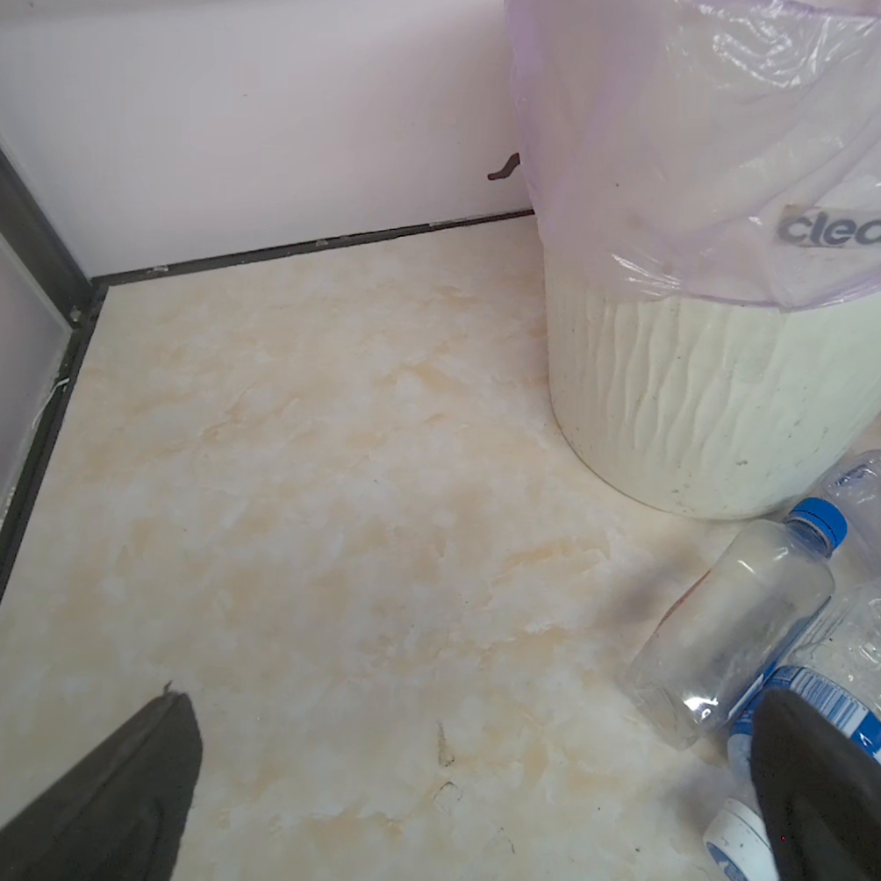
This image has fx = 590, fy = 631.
### Quick one: is the bin near (737, 404) leftward of the tool tip?
1) No 2) Yes
1

### distance camera the bin near (737, 404)
1) 30 cm 2) 14 cm
1

